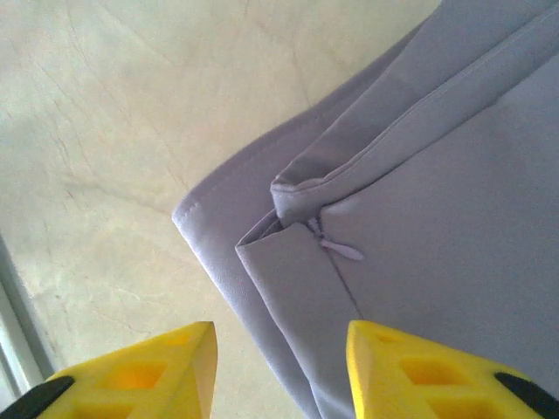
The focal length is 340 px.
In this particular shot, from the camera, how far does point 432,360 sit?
0.07 metres

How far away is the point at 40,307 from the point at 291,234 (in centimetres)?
19.3

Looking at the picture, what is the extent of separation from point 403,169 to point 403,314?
0.192 ft

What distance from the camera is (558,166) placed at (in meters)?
0.12

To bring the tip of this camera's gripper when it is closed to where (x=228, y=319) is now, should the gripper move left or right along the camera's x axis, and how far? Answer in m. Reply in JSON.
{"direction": "left", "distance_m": 0.026}

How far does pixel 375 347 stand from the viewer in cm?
7.4

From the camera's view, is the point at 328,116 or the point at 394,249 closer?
the point at 394,249

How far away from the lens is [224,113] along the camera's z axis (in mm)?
183

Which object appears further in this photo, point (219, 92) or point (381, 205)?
point (219, 92)

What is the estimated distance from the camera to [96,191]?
0.21 meters

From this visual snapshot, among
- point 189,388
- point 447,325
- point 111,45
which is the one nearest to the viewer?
point 189,388

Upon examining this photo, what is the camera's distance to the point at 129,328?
20.1 cm

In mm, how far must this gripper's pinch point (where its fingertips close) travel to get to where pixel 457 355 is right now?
43

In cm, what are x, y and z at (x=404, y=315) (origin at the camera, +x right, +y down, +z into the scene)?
(5.2, 4.2, 13.7)

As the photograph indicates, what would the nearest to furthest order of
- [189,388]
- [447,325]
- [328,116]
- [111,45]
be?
[189,388] < [447,325] < [328,116] < [111,45]

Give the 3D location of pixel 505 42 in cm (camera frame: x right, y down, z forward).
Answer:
(8.3, -6.1, 12.3)

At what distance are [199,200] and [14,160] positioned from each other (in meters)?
0.16

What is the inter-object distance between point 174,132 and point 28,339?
17.3cm

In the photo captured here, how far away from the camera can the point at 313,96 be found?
0.17 m

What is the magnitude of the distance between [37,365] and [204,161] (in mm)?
180

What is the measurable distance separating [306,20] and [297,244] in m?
0.11

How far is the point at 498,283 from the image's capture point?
0.13m

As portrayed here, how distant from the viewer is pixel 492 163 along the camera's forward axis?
13.2cm

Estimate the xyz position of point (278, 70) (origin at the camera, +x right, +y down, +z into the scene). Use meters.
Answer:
(0.001, -0.071, 0.174)

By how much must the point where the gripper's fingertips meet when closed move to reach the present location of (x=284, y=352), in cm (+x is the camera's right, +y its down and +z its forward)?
(0.2, 2.8, 5.9)

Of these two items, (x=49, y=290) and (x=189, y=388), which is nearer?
(x=189, y=388)

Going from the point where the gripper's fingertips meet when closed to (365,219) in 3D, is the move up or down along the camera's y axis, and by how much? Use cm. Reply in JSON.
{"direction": "up", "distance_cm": 3.1}
